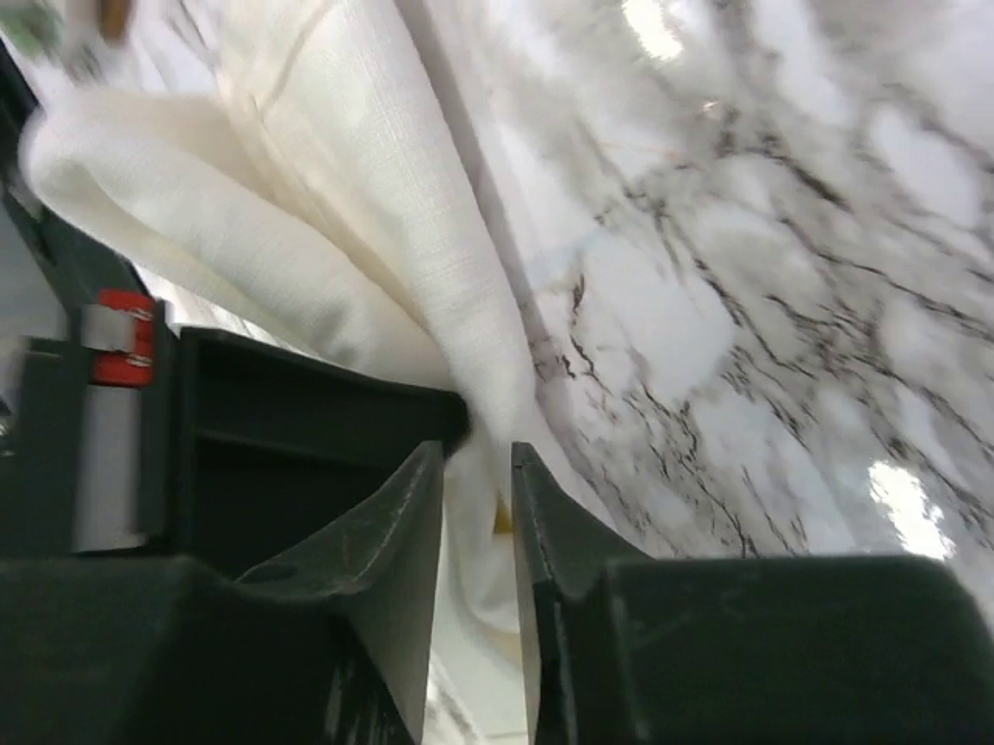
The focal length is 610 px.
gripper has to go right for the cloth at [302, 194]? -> No.
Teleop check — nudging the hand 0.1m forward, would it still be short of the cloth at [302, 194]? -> No.
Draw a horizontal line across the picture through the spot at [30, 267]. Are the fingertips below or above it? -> Below.
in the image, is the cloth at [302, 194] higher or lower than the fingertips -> Higher.
